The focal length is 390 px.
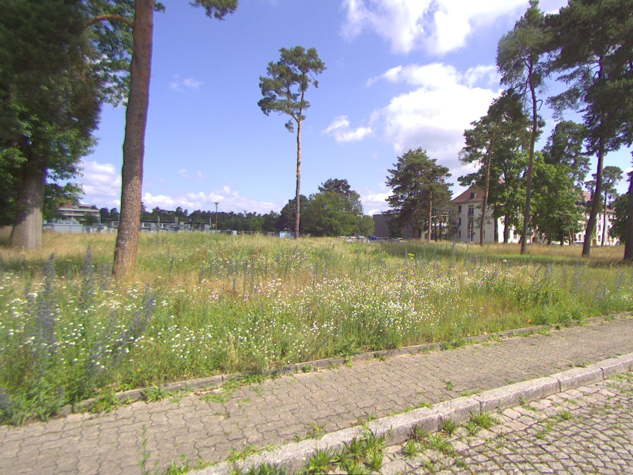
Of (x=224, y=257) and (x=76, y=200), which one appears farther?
(x=76, y=200)

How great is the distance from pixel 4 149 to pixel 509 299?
22.9 metres

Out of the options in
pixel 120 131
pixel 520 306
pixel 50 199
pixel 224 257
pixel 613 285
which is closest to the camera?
pixel 520 306

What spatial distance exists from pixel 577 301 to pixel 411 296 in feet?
11.2

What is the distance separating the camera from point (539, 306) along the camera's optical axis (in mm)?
6362

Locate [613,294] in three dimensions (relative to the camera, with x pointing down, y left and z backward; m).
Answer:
(1.13, -6.07, -7.58)

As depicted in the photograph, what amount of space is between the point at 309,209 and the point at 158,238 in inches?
2130

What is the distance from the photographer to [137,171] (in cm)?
1108

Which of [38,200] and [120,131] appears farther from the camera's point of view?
[38,200]

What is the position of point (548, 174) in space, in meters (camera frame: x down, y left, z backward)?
(-8.89, -34.13, -55.27)

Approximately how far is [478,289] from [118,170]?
9.56 m

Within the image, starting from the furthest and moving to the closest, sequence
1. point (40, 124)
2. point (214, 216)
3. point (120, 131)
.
point (214, 216)
point (40, 124)
point (120, 131)

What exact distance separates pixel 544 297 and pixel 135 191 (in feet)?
34.0

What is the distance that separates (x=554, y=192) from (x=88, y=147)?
6425 cm

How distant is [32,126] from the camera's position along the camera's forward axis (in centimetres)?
1998

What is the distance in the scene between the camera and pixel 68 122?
36.8ft

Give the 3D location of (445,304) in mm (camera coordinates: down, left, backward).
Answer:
(991, -1970, -5818)

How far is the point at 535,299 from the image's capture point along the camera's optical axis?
6794mm

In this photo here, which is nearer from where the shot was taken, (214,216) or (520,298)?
(520,298)

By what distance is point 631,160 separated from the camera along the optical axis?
1999cm

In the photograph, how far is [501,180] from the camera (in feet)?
179

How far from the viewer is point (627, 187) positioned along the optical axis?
792 inches

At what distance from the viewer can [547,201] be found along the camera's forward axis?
206 ft
